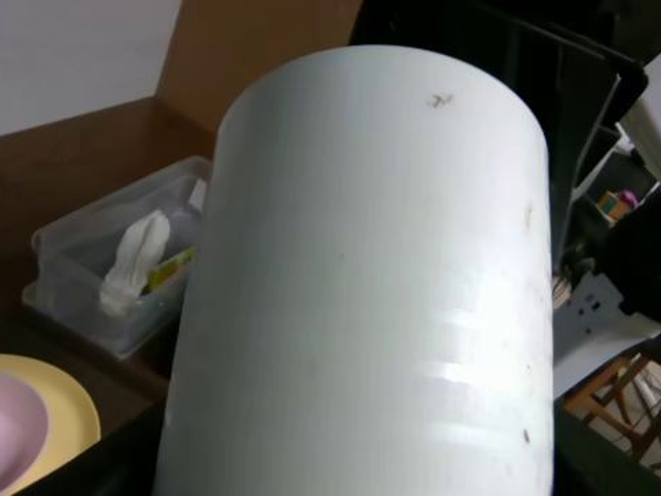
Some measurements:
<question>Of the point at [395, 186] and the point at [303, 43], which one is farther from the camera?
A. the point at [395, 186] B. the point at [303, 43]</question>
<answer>B.</answer>
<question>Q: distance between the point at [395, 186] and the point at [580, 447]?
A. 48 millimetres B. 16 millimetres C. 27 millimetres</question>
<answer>A.</answer>
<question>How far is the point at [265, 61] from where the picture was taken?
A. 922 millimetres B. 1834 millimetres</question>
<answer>A.</answer>
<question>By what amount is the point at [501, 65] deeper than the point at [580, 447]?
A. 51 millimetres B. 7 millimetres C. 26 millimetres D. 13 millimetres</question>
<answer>A.</answer>
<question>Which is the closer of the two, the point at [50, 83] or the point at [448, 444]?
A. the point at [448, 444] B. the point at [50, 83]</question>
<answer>A.</answer>
